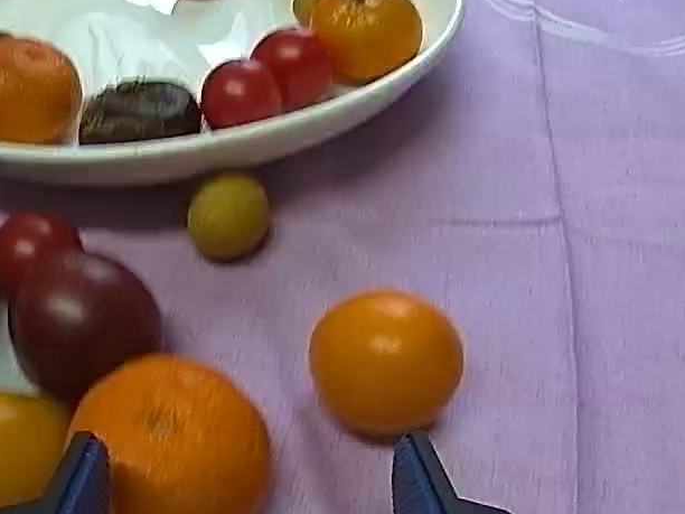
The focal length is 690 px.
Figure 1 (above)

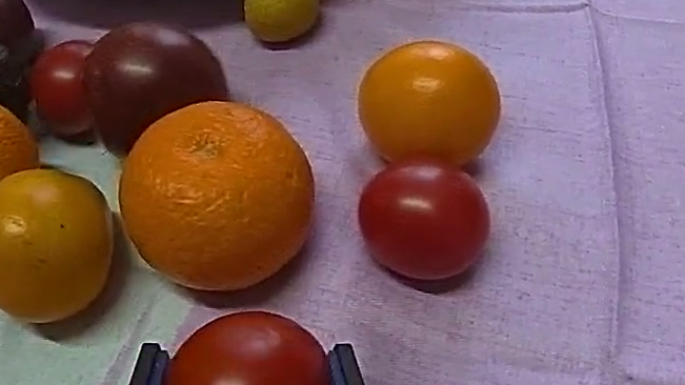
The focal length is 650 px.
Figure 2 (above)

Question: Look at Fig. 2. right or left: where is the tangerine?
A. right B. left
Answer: B

